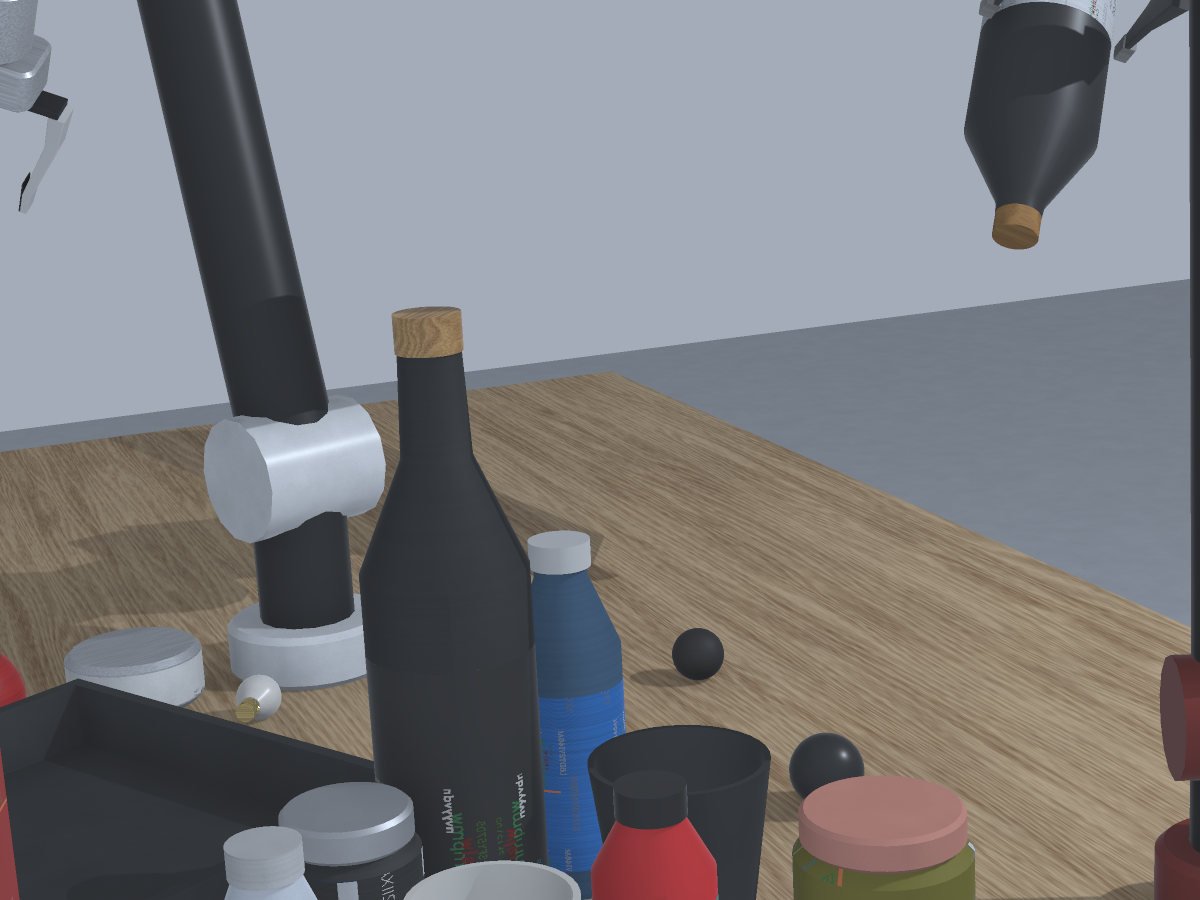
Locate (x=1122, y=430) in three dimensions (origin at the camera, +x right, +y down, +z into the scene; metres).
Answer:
(1.196, -0.045, 4.782)

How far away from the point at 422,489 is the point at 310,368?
0.44 meters

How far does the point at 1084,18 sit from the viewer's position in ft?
4.52

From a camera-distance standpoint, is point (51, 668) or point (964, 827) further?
point (51, 668)

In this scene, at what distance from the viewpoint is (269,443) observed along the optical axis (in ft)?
4.24

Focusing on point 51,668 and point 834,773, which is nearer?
point 834,773

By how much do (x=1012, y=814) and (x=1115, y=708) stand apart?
167mm

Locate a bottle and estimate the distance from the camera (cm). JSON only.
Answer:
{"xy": [451, 625], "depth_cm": 89.3}

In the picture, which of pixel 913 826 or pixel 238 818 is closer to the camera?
pixel 913 826

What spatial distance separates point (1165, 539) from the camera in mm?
3938

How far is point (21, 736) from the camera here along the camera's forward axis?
3.969 ft

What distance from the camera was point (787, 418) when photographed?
16.634 feet

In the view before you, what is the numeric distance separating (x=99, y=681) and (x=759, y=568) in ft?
1.62

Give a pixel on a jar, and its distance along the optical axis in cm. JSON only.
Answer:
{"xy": [357, 841], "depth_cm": 86.0}

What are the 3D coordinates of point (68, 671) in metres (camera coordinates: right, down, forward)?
(-0.330, 0.137, 1.296)

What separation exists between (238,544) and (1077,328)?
15.243 ft

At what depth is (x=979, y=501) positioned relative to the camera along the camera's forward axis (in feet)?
13.98

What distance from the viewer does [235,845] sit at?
2.629 ft

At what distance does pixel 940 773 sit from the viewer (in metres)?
1.14
